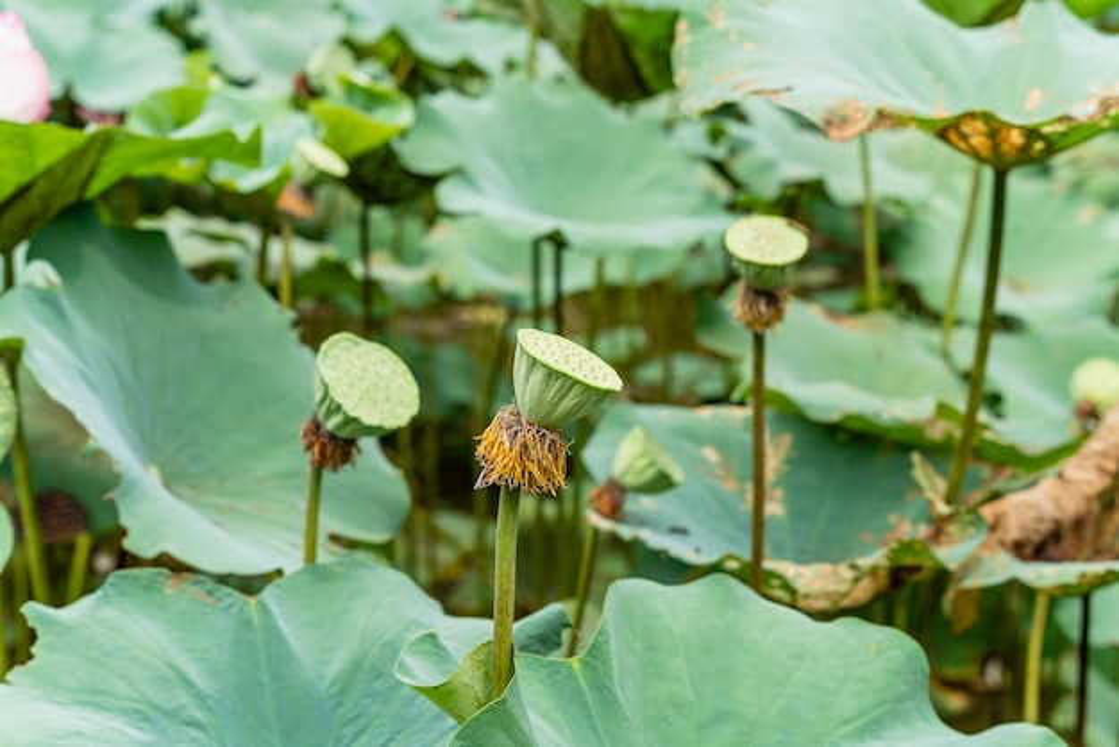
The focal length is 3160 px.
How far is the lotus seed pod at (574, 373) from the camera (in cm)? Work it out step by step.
Edges: (512, 379), (621, 380)
Physical size ≈ 7.9 cm
Size in pixels = sqrt((621 - 512)^2 + (380 - 379)^2) = 109 px
Depth = focal length * physical size / size in pixels = 3160 * 7.9 / 109 = 229.0 cm
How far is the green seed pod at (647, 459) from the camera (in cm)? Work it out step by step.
Edges: (626, 434), (679, 484)
Physical size ≈ 6.5 cm
Size in pixels = sqrt((679 - 626)^2 + (484 - 434)^2) = 73 px
Depth = focal length * physical size / size in pixels = 3160 * 6.5 / 73 = 281.4 cm
